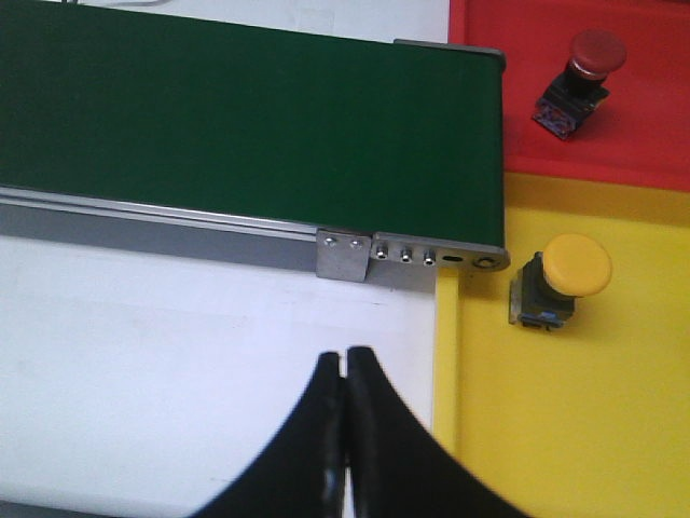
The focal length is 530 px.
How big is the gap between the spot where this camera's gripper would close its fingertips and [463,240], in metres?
0.208

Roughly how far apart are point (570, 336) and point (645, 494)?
9.9cm

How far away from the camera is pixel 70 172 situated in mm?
317

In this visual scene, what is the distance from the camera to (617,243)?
15.30 inches

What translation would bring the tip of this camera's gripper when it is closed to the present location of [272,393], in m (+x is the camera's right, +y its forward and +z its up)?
(-0.046, 0.218, -0.060)

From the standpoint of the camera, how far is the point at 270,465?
72 mm

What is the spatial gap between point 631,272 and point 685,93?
0.616 ft

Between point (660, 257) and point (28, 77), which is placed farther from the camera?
point (660, 257)

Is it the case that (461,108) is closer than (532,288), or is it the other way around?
(532,288)

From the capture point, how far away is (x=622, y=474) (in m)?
0.318

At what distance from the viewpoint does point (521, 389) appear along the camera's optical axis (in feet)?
1.113

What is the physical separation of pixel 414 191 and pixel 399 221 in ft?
0.077

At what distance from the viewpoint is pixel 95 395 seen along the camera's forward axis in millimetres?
329

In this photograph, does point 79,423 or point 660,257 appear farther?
point 660,257

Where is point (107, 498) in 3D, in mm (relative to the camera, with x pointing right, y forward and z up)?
(-133, 304, -143)

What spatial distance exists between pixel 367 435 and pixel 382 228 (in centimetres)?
23.5

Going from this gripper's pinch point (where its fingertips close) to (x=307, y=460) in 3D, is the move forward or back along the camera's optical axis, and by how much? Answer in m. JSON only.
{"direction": "back", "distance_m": 0.044}

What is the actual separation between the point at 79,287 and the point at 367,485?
1.117ft

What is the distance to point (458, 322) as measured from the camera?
0.334 metres

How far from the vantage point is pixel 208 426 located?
0.323 meters

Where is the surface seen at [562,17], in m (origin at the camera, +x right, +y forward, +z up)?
(0.202, 0.490, 0.209)

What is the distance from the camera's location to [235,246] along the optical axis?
37.9 centimetres

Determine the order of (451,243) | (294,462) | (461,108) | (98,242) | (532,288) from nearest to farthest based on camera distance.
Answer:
(294,462), (451,243), (532,288), (461,108), (98,242)

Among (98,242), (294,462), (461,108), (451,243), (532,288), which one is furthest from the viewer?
(98,242)

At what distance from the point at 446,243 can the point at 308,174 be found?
3.67 inches

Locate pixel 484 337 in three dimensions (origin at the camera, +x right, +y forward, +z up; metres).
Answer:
(0.095, 0.354, -0.060)

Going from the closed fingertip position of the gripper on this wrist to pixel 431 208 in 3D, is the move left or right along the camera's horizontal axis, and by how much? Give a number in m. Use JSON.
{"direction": "right", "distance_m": 0.051}
